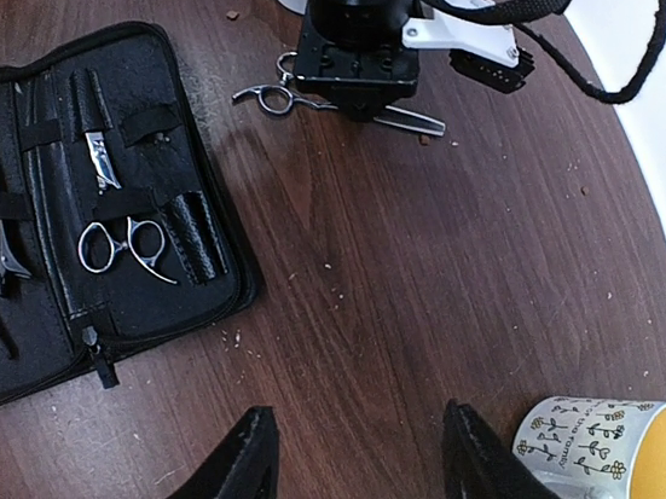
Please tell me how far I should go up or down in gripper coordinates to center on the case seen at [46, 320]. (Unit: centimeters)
5.1 cm down
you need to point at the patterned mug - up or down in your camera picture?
down
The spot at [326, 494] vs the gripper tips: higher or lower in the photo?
lower
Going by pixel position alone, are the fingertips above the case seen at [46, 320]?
no
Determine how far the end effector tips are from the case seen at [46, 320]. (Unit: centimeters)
20.9 cm
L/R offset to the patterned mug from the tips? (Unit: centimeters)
15.0 cm to the right
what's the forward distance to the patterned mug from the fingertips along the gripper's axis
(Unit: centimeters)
6.2 cm
